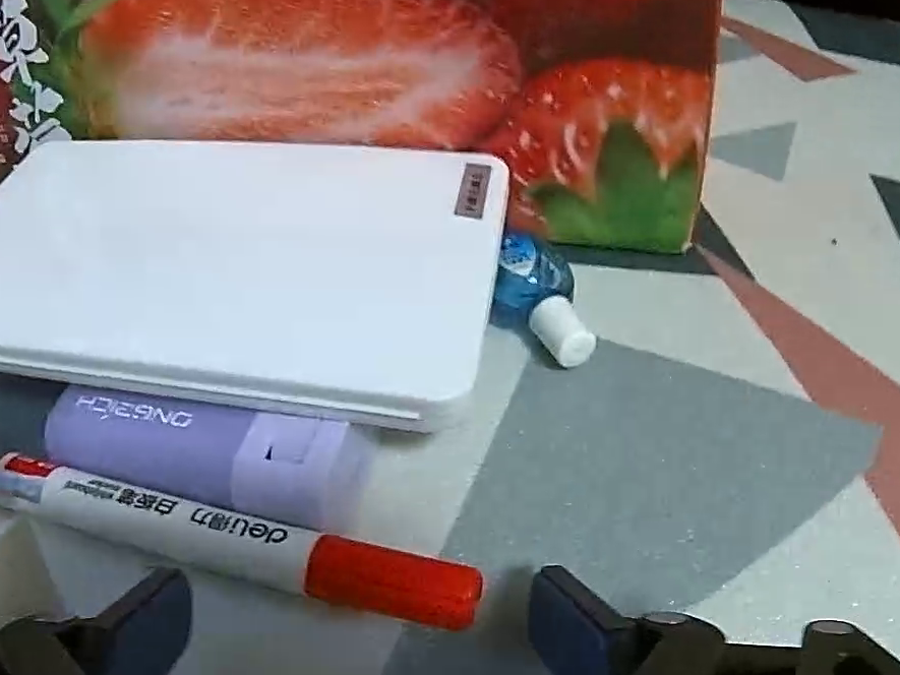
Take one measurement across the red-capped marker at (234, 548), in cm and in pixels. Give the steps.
Real span ~ 1.5 cm
Endpoints: (228, 573), (243, 514)
Span in the image = sqrt((243 - 228)**2 + (573 - 514)**2) = 61 px
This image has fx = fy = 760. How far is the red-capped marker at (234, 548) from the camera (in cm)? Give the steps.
Distance = focal length * real span / span in the image = 760 * 1.5 / 61 = 18.7 cm
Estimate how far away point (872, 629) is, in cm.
14.4
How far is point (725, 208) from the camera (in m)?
0.26
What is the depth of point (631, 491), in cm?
18.4
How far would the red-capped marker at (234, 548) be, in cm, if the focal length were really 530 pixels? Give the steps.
Distance = focal length * real span / span in the image = 530 * 1.5 / 61 = 13.0 cm
